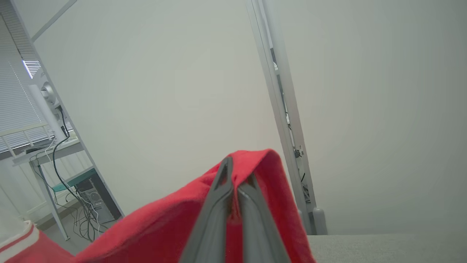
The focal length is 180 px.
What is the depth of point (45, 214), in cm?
181.5
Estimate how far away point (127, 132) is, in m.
0.791
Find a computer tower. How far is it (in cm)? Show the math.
Pixel: (91, 188)
Edges: (85, 179), (110, 221)
Size in the image = √((110 - 85)² + (221 - 179)²) = 49 px
True size ≈ 42.5 cm
Distance = focal length × true size / size in the image = 180 × 42.5 / 49 = 156.1 cm
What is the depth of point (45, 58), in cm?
79.8
